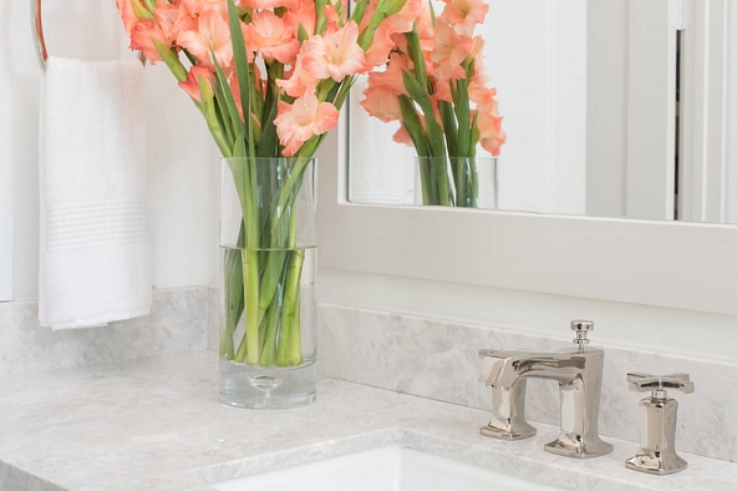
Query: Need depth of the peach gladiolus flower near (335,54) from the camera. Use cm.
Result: 177.7 centimetres
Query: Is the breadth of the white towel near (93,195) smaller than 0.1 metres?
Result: No
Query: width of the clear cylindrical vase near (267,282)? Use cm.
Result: 11.6 centimetres
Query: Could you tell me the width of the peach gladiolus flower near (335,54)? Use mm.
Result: 73 millimetres
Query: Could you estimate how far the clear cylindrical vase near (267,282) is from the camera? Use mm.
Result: 1842 millimetres
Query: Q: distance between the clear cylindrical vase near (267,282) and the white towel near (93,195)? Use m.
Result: 0.313 metres
